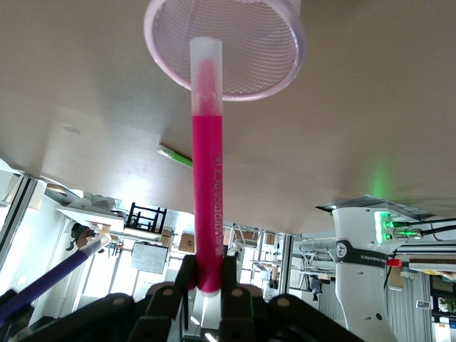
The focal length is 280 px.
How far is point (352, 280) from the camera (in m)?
0.66
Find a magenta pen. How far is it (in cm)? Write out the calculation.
Location: (205, 179)
Edge pixels: (205, 37), (208, 293)
Apparent size = √((208 - 205)² + (293 - 37)²) = 256 px
True size ≈ 12.8 cm
Distance = focal length · true size / apparent size = 280 · 12.8 / 256 = 14.0 cm
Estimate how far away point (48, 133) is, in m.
0.59
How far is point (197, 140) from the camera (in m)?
0.14
